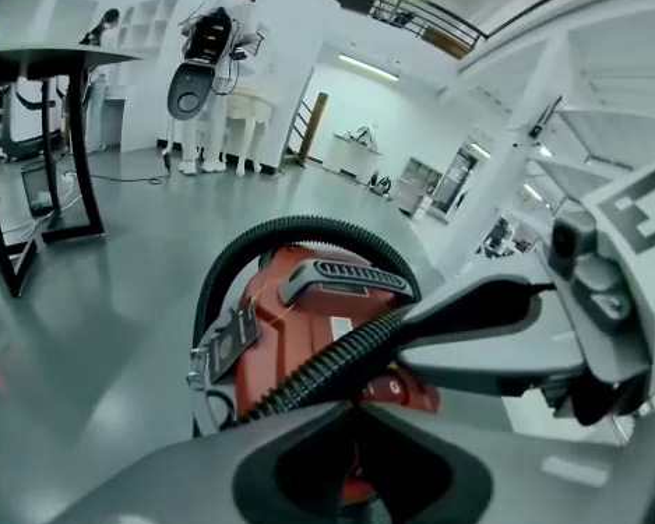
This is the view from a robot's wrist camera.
How far is the spot at pixel x=449, y=357 from me, looking through this camera? [mm]
92 mm

How far is the spot at pixel x=437, y=264 from me, looking through this camera? [mm]
1640 mm

How far is the spot at pixel x=256, y=312 from me, looking through this camera? [mm]
187 mm

How far is the spot at pixel x=401, y=122 from me, looking through this camera? [mm]
4226 mm

How far is the spot at pixel x=504, y=357 from me, looking through this camera? [mm]
73 mm

How far is the spot at pixel x=228, y=220 from me, looking through this camera? [mm]
1232 mm

